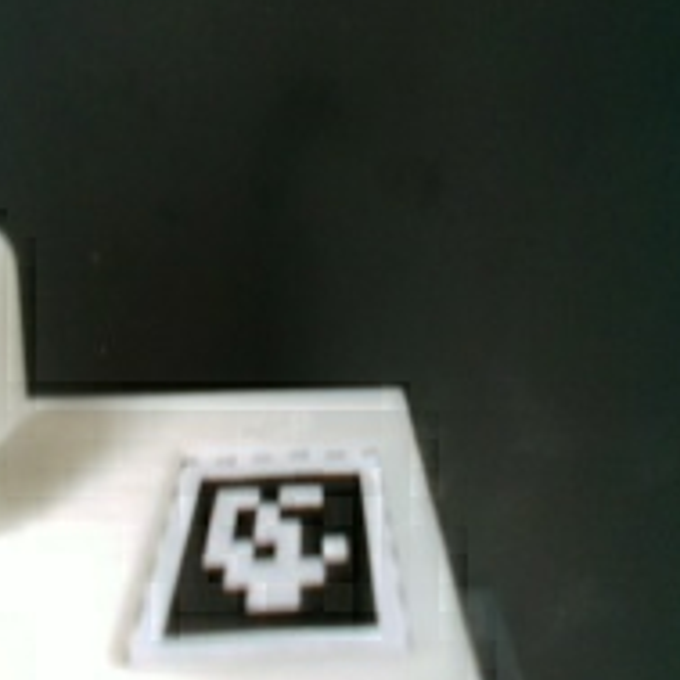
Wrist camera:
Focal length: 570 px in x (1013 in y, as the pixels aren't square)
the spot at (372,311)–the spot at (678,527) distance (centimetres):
8.7
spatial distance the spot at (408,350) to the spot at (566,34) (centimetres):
5.2
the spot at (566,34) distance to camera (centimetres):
12.4
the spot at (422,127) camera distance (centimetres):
12.6
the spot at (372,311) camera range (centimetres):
13.4
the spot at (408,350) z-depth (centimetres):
13.6
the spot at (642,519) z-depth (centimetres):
14.8
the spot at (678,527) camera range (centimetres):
14.9
